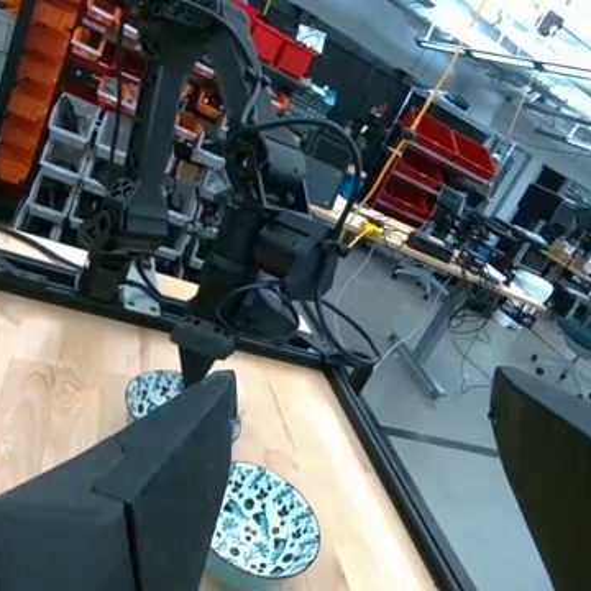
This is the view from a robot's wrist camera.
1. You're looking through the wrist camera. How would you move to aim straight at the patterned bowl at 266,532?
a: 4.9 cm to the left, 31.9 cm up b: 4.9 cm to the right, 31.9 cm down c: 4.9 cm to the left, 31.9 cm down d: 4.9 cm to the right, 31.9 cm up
c
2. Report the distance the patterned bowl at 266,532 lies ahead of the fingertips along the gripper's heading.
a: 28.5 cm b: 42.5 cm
a
